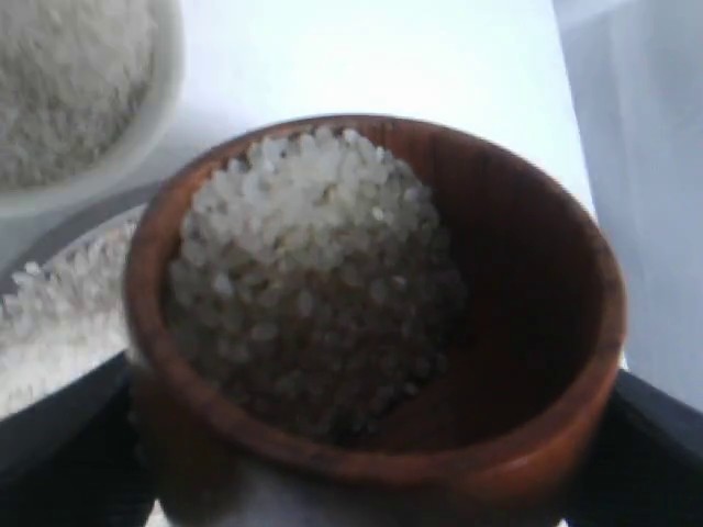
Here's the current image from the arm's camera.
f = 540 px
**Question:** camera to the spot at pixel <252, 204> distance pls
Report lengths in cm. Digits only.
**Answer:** 9.3

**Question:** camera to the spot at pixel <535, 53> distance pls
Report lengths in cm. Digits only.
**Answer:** 40.5

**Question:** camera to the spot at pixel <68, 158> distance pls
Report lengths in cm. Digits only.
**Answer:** 17.3

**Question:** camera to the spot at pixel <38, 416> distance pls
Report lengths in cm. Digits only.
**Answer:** 7.7

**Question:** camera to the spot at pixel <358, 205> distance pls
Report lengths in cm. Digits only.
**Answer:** 10.2

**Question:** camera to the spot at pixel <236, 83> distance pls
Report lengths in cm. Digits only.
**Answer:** 25.6

